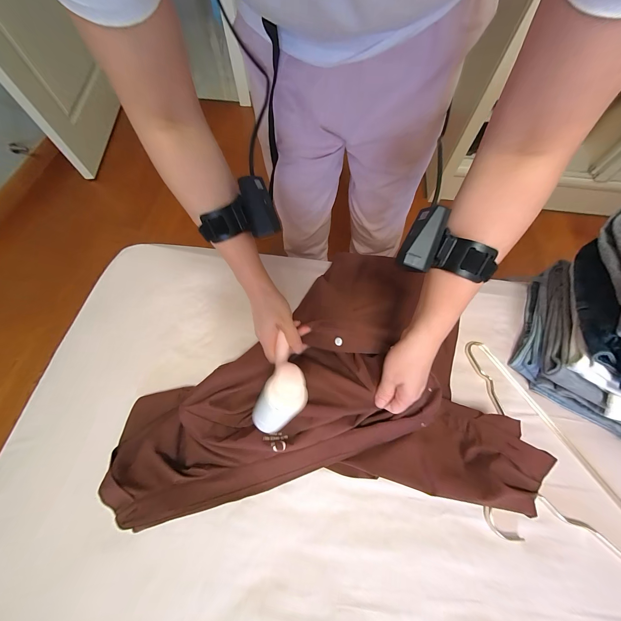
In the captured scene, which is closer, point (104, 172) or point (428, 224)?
point (428, 224)

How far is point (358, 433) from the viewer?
37.7 centimetres

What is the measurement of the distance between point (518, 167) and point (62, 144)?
1.692 metres

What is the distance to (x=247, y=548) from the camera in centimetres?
34.9

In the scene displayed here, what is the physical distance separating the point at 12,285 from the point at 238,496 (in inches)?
50.64

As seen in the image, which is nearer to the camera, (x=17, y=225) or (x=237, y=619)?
(x=237, y=619)

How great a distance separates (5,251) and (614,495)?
183.3 centimetres

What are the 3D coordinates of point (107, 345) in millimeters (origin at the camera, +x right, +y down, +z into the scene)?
(-359, 62, 463)

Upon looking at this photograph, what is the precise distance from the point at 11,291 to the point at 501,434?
61.33 inches

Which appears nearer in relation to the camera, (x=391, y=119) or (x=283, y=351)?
(x=283, y=351)

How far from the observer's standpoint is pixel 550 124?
0.692 ft

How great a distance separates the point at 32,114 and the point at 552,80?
1.659 metres

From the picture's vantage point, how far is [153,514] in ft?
1.052

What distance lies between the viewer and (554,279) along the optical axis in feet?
1.579

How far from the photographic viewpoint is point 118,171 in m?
1.370

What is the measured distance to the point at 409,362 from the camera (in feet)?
0.970

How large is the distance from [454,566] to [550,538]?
139 mm

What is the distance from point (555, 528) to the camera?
36.2cm

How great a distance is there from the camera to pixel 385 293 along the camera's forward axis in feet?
1.691

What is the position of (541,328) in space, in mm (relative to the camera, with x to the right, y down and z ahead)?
(398, 31, 453)

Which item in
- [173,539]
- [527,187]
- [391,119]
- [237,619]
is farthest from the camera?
[391,119]

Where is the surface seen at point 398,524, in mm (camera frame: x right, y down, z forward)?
(124, 302, 370)

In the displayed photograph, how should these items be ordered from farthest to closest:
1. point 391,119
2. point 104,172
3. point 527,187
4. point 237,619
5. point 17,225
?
1. point 104,172
2. point 17,225
3. point 391,119
4. point 237,619
5. point 527,187
